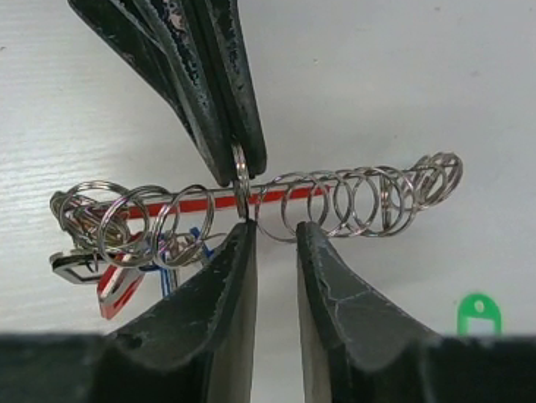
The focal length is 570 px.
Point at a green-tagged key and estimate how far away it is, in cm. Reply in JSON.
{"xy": [478, 312], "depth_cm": 27.6}
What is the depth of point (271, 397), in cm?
25.3
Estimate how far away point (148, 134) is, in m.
0.28
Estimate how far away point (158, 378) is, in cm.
4.3
